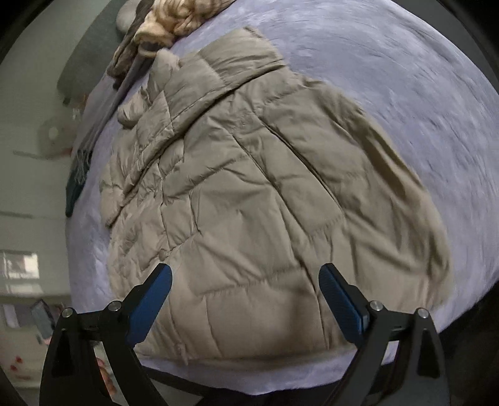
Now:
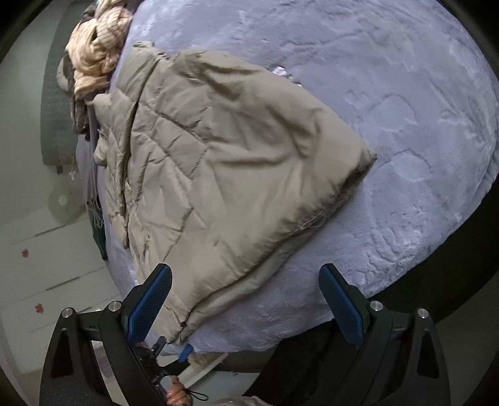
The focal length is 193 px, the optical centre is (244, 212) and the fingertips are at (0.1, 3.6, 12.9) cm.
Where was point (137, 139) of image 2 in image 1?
[211, 131]
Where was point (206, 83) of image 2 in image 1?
[361, 148]
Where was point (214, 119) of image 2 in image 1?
[367, 197]
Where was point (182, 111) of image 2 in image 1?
[321, 155]
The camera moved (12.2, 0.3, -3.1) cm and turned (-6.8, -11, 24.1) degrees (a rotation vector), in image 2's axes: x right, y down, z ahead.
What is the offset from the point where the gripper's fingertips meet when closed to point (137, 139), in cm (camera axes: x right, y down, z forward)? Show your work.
Same point in image 1: (211, 131)
Lens distortion: too large to triangulate
Depth by eye: about 24.8 cm
Right of the camera: about -16.5 cm
Down from the camera: about -11.2 cm
From the fingertips = (right, down, depth) - fingertips = (-16.5, -11.2, 24.8) - (0.1, 3.6, 12.9) = (-16.6, -14.8, 11.9) cm
If I closed now, would that point be between the fingertips? no
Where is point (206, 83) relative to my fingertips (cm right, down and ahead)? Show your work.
Same point in image 1: (361, 148)
Lens distortion: too large to triangulate
Depth by eye: about 13.7 cm
Right of the camera: about -3.3 cm
Down from the camera: about -11.2 cm
From the fingertips = (right, down, depth) - fingertips = (-3.3, -11.2, 13.7) - (0.1, 3.6, 12.9) = (-3.4, -14.8, 0.8) cm
If I closed now, would that point be between the fingertips? no
